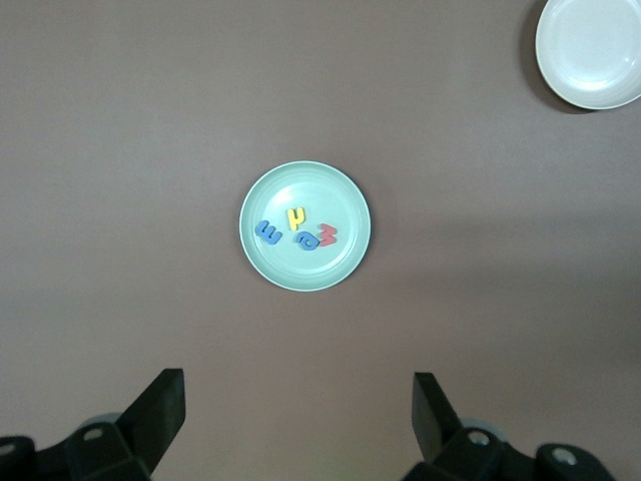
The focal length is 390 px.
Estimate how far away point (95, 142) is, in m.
0.604
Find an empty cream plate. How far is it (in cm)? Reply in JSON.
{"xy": [591, 85], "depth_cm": 57.5}
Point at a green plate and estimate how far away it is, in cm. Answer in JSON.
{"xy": [300, 272], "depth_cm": 62.0}
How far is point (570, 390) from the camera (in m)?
0.655
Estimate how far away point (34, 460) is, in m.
0.099
